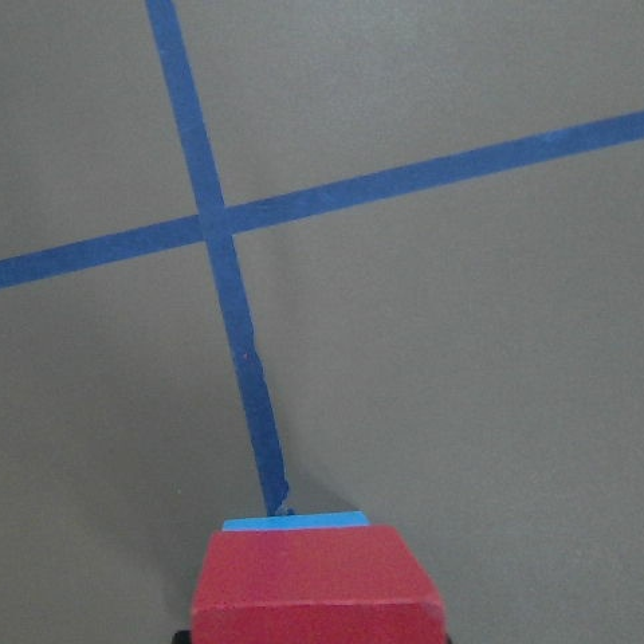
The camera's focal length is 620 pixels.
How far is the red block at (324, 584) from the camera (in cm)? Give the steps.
True size: about 5.2 cm
Edge pixels: (199, 584), (434, 584)
Size in the image = 434 - 199 = 235 px
Depth = focal length * true size / size in the image = 620 * 5.2 / 235 = 13.7 cm
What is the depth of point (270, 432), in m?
0.222
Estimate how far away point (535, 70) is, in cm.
22.3
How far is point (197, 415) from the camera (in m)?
0.222
